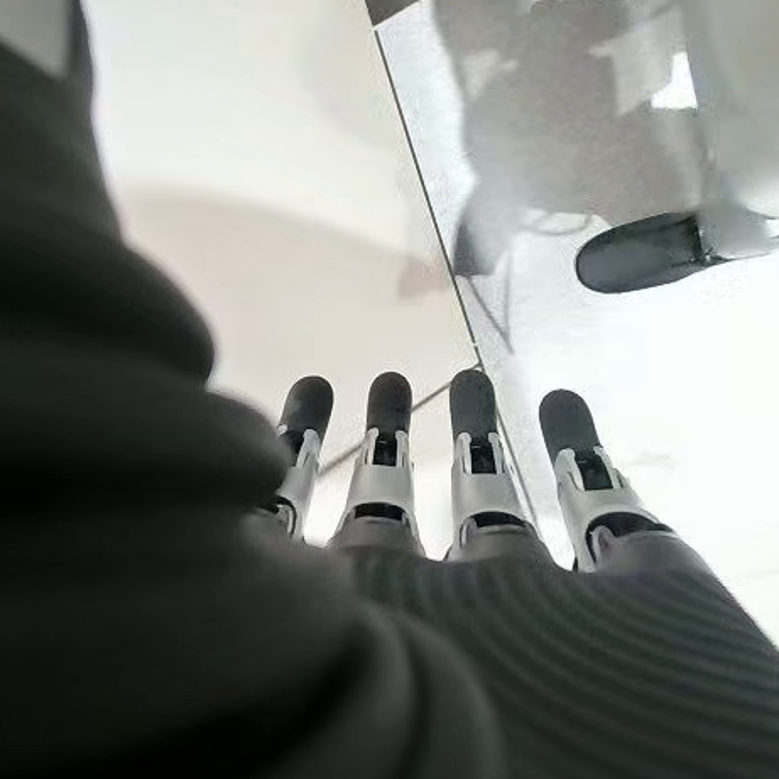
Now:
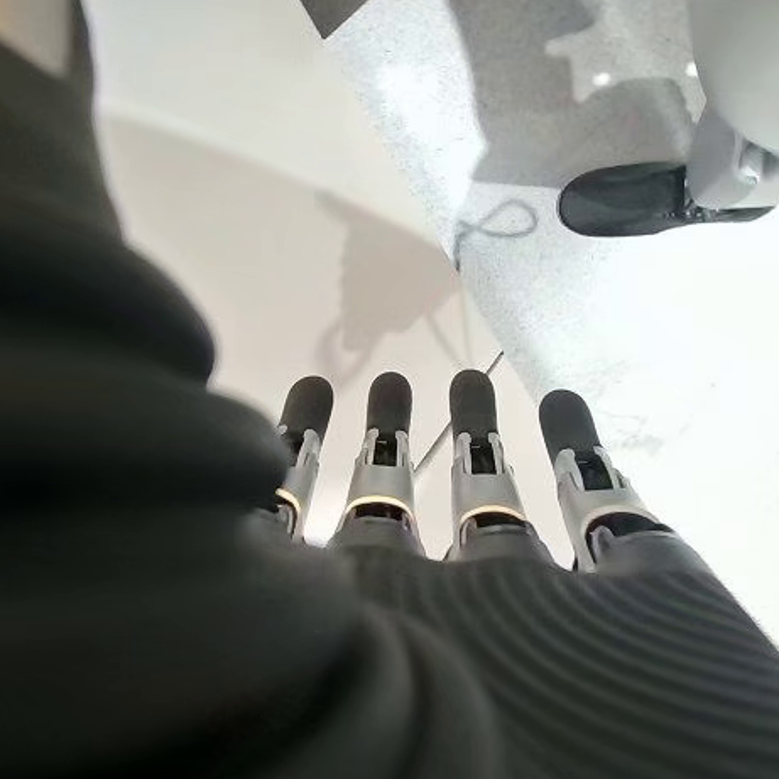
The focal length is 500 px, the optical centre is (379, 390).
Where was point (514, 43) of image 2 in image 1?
[558, 66]
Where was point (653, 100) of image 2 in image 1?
[679, 152]
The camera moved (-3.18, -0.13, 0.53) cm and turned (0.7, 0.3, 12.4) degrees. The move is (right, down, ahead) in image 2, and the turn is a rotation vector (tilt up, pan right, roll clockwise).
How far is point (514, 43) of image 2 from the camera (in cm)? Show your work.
Same point in image 1: (558, 66)
Lens distortion: small
With the camera's turn undone = (558, 66) rotated by (-0.7, -0.3, -12.4) degrees = (481, 45)
Parallax in x = 481 - 514 = -33 px
Pixels from centre = 481 - 379 = 102 px
Depth = (focal length × move right - pixels from centre × move ahead) / parallax = (500 × (-3.18) - 102 × 0.53) / (-33) = (-1590 - 54.06) / (-33) = -1644.06 / (-33) = 49.8 cm
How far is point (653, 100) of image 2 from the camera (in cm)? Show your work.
Same point in image 1: (679, 152)
Lens distortion: small
With the camera's turn undone = (679, 152) rotated by (-0.7, -0.3, -12.4) degrees = (617, 102)
Parallax in x = 617 - 653 = -36 px
Pixels from centre = 617 - 379 = 238 px
Depth = (focal length × move right - pixels from centre × move ahead) / parallax = (500 × (-3.18) - 238 × 0.53) / (-36) = (-1590 - 126.14) / (-36) = -1716.14 / (-36) = 47.7 cm
